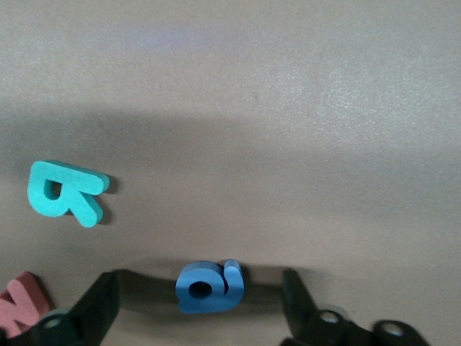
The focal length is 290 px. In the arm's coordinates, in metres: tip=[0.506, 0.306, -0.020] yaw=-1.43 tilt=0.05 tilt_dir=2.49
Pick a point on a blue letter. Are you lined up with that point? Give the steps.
Blue letter: pixel (80, 183)
Where the gripper would land: (200, 276)
Offset right in the picture ≈ -0.052 m
Offset up in the picture ≈ 0.058 m
Picture right, in the arm's axes = (cos(yaw), sin(yaw)) = (cos(-1.43), sin(-1.43)) = (0.140, -0.990)
Picture up, in the arm's axes = (-sin(yaw), cos(yaw)) = (0.990, 0.140)
Move = offset right × picture right + offset up × picture up = -0.052 × (0.140, -0.990) + 0.058 × (0.990, 0.140) = (0.050, 0.060) m
Target = tip + move = (0.506, 0.306) + (0.050, 0.060) = (0.556, 0.366) m
Distance to move = √(0.050² + 0.060²) = 0.078 m
Lined up (within 0.02 m)? 0.078 ≥ 0.02, so no
